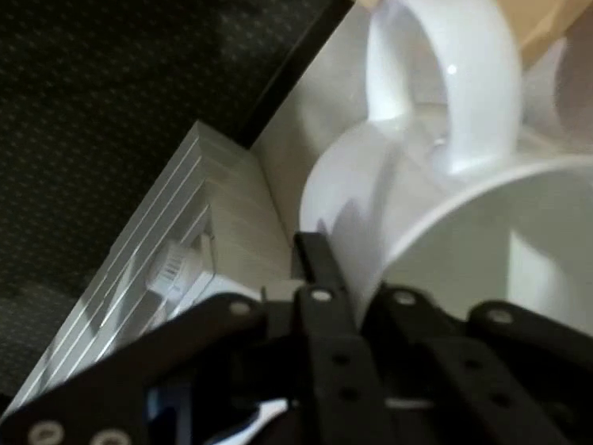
Q1. Find the distance between the cup seen at (350, 188) and the camera.
(A) 29 centimetres (B) 16 centimetres
A1. (B)

Q2. What's the length of the vector from the cup seen at (350, 188) to the spot at pixel (203, 245)?
(A) 29 centimetres (B) 50 centimetres (C) 17 centimetres (D) 87 centimetres
A2. (B)

Q3. From where this photo was taken, how far away is the spot at pixel (242, 191)?
(A) 250 centimetres (B) 86 centimetres (C) 147 centimetres (D) 51 centimetres
A3. (B)

Q4. closer to camera: the spot at pixel (81, 282) or the spot at pixel (200, 173)?
(A) the spot at pixel (81, 282) (B) the spot at pixel (200, 173)
A4. (B)

Q5. From this vantage point, how far off is the spot at pixel (76, 11)?
(A) 103 centimetres (B) 48 centimetres
A5. (A)

